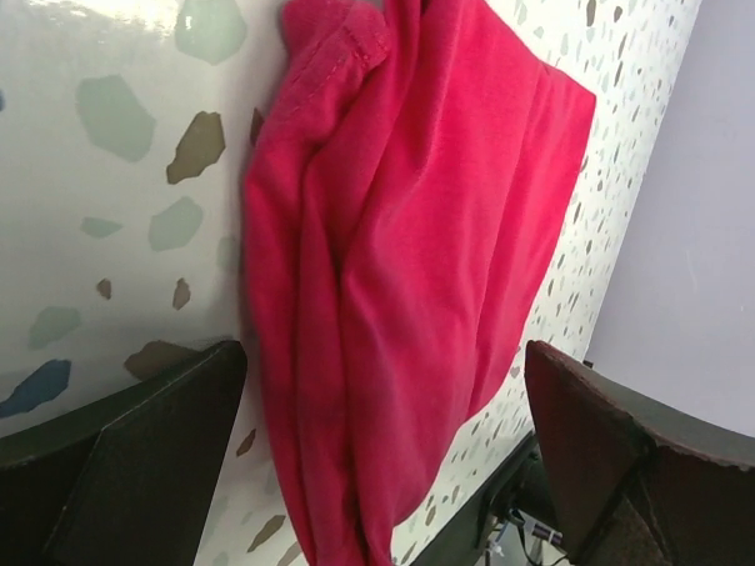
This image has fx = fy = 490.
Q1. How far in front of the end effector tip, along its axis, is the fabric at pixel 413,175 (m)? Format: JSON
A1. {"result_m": 0.031}

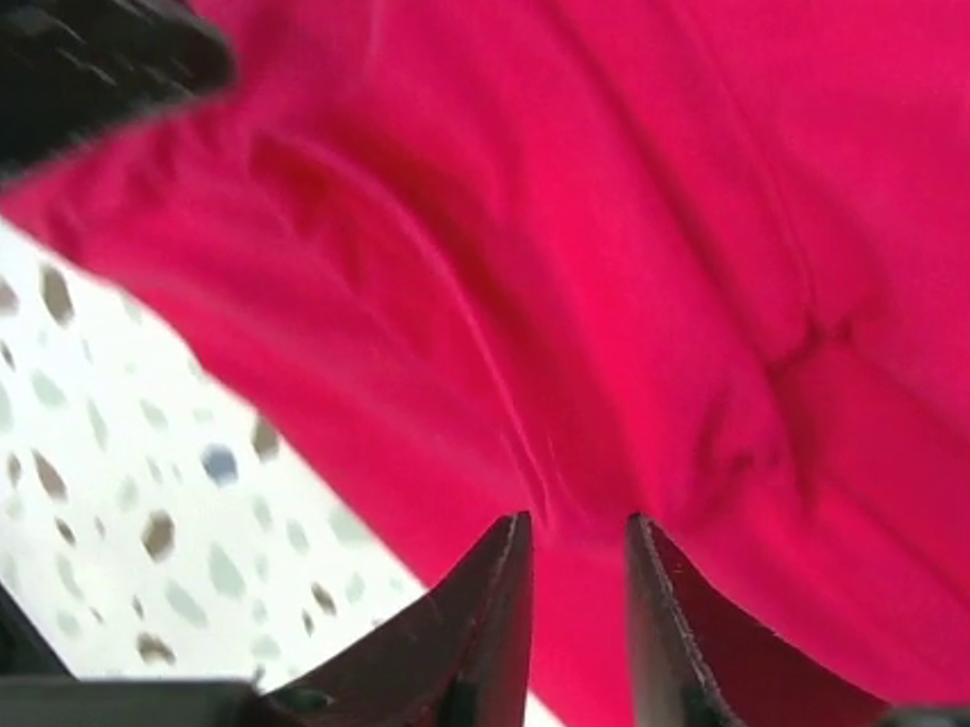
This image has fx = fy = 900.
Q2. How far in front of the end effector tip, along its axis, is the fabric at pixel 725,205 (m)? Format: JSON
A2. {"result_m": 0.092}

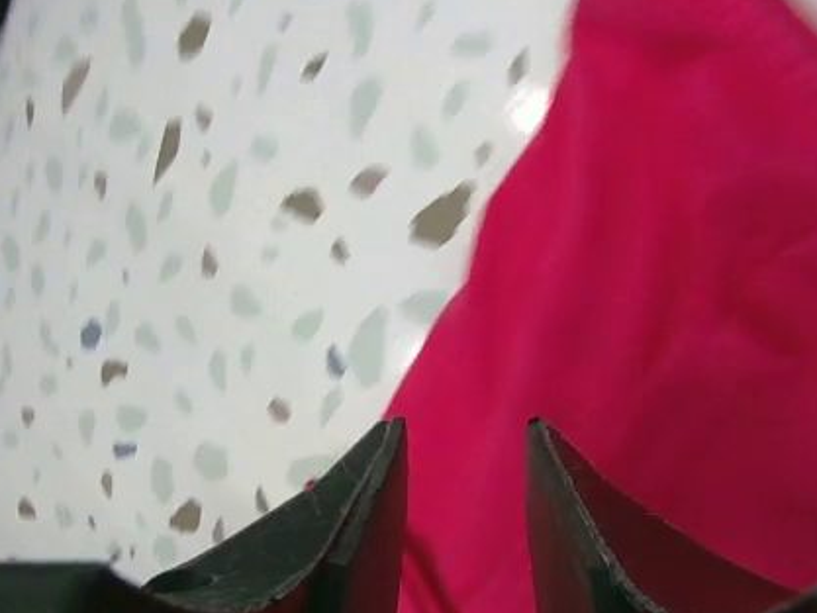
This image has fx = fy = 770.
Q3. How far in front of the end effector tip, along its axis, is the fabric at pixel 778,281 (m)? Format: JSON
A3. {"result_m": 0.042}

